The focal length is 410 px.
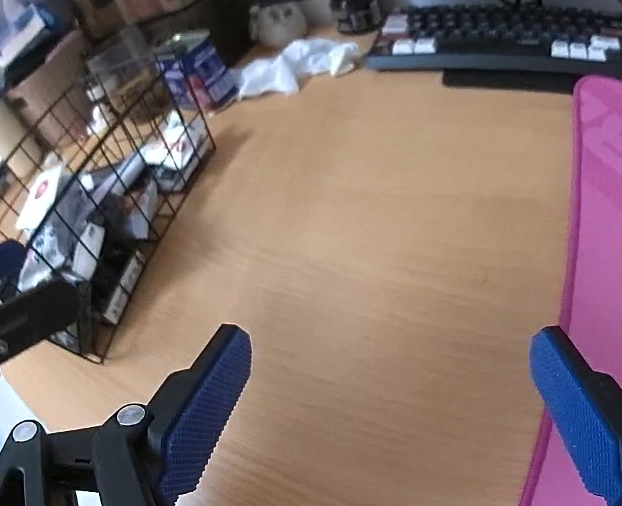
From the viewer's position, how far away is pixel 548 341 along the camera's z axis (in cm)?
9.4

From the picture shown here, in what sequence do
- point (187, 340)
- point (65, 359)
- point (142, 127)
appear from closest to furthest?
point (187, 340) < point (65, 359) < point (142, 127)

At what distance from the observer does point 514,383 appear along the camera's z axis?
0.189 metres

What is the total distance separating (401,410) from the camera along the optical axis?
20.4 cm

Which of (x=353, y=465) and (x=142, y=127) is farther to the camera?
(x=142, y=127)

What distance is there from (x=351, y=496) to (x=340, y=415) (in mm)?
46

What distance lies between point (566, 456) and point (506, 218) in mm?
157

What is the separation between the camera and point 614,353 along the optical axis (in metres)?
0.171

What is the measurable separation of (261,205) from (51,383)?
0.253 m

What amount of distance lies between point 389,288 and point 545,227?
0.109 meters

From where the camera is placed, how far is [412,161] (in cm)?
30.7

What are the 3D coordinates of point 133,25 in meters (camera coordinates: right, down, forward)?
(-0.254, -0.292, 0.460)

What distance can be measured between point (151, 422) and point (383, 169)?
0.893 ft

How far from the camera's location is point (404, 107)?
1.159 feet

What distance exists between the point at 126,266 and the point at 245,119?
207mm

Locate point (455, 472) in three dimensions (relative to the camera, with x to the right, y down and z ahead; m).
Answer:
(0.066, 0.111, 0.175)

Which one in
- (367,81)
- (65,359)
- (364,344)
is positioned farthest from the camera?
(367,81)

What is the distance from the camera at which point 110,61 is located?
1.455ft

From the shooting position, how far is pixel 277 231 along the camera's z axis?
312 millimetres

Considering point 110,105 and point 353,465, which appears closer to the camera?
point 353,465

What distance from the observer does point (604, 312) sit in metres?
0.185

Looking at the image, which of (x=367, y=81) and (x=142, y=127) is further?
(x=142, y=127)

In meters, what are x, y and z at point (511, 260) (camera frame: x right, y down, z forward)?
(0.121, 0.006, 0.231)
